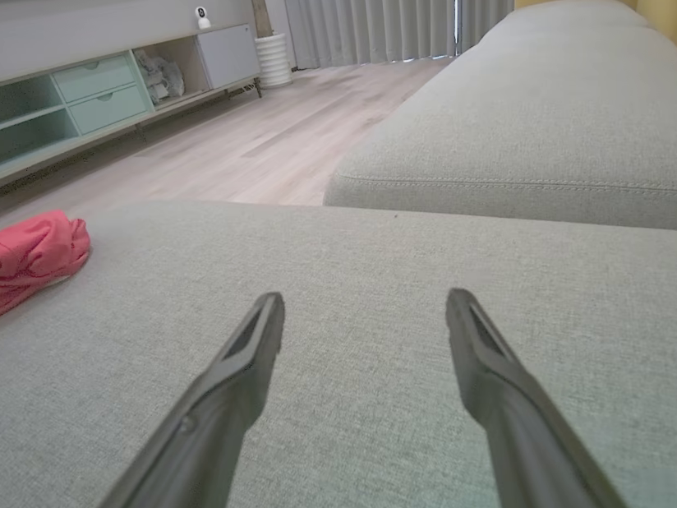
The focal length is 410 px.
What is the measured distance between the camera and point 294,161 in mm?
1688

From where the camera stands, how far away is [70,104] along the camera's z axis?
199.9 centimetres

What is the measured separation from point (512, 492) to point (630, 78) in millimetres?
746

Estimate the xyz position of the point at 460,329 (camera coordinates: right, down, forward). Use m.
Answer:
(0.028, 0.017, 0.091)

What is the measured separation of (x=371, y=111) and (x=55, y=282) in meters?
2.069

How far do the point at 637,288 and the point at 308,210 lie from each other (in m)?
0.279

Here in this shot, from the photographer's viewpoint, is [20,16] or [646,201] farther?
[20,16]

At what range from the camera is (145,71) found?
97.87 inches

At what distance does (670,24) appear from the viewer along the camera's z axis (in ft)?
3.785

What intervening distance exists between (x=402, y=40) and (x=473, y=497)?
12.676ft

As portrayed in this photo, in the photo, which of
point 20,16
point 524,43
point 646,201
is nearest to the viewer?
point 646,201

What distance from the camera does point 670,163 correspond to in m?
0.389

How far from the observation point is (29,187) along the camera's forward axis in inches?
82.85

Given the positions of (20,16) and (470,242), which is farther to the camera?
(20,16)

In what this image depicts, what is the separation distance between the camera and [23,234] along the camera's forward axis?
0.328 m

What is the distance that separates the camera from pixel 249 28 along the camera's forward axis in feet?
9.742

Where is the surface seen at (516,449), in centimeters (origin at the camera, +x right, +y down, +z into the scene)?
(3.0, 3.3, 6.5)
